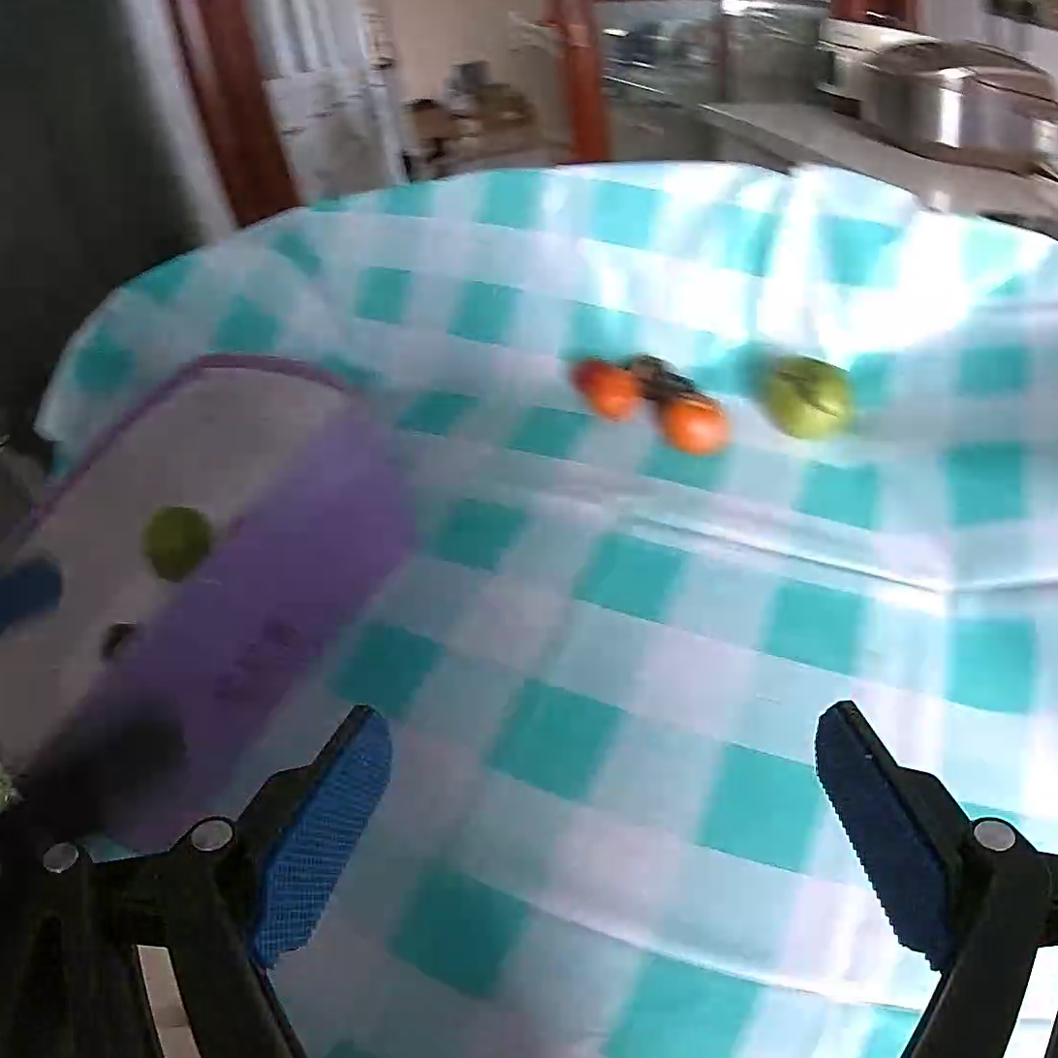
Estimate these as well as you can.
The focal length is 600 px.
how far is the teal-and-white check cloth @ [604, 932] from the orange fruit @ [696, 425] in real life
(Unit: millimeters)
321 mm
Looking at the picture, what's the actual width of the orange fruit @ [696, 425], in millimeters?
48 mm
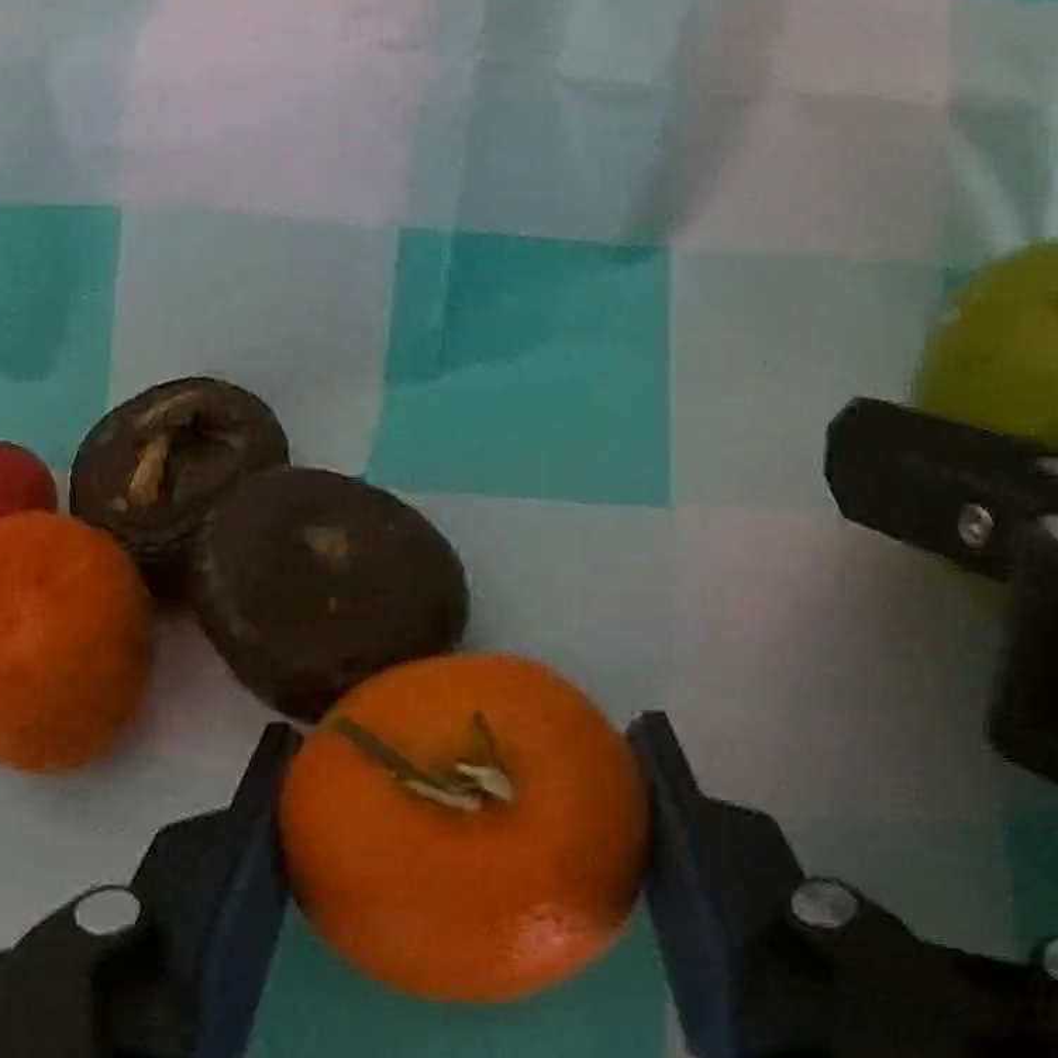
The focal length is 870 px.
Looking at the picture, what's the actual width of the orange @ [461, 816], in millimeters?
43 mm
